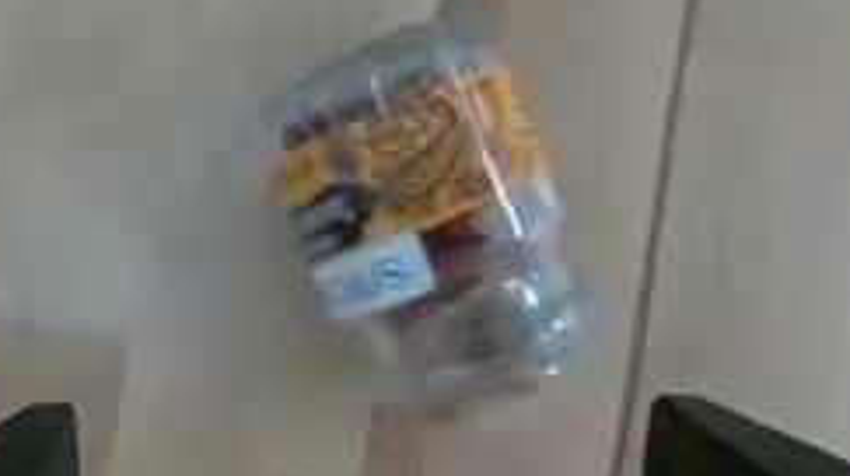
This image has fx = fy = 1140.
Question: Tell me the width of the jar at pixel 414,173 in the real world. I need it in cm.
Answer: 3.7 centimetres

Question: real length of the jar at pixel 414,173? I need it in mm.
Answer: 58 millimetres

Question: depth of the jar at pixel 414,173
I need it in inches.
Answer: 6.5 inches

